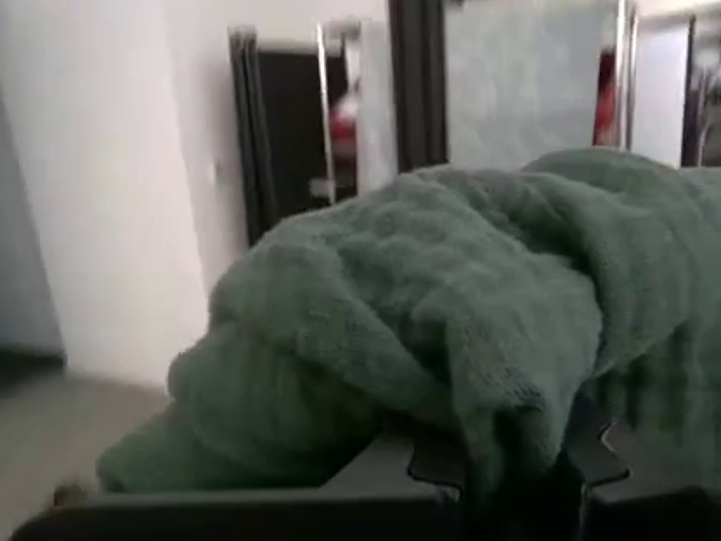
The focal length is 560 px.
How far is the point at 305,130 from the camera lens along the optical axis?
107.88 inches

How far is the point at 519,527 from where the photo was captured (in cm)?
7.7

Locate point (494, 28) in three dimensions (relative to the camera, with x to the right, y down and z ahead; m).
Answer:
(0.490, -0.877, 1.997)

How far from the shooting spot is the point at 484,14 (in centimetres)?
200.3

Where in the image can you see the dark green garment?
(506, 420)

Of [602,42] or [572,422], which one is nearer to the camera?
[572,422]

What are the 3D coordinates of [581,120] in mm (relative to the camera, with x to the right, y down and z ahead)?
(798, -541, 1947)

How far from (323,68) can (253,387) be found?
2.752 meters

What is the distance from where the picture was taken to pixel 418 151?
0.516 metres

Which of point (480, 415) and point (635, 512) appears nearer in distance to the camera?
point (635, 512)

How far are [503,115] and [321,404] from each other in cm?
212.1

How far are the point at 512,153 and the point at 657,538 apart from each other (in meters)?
2.159

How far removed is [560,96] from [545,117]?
0.089m

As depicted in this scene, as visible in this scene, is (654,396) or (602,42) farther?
(602,42)

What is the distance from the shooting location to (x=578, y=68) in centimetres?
190.8

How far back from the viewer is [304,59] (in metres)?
2.668

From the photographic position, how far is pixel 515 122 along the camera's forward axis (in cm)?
204.3

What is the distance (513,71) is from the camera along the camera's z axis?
2002mm
